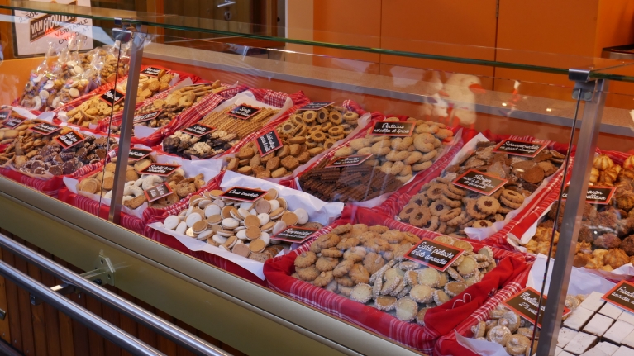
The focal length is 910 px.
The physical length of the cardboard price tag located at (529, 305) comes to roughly 0.12 metres.
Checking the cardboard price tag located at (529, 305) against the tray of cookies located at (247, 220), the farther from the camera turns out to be the tray of cookies.
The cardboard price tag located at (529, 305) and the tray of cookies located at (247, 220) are 0.69 metres apart.
